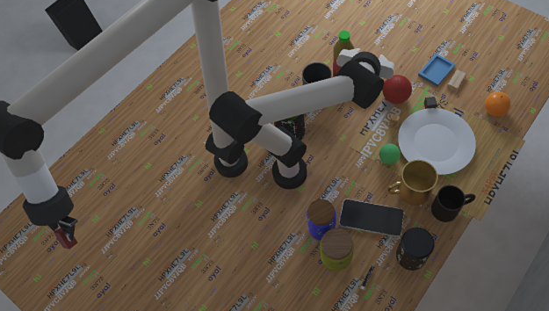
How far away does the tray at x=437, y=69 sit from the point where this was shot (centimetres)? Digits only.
140
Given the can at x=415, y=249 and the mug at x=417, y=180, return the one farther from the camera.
mug
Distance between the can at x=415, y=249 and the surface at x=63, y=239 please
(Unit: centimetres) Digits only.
71
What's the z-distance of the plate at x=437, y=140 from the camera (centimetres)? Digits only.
129
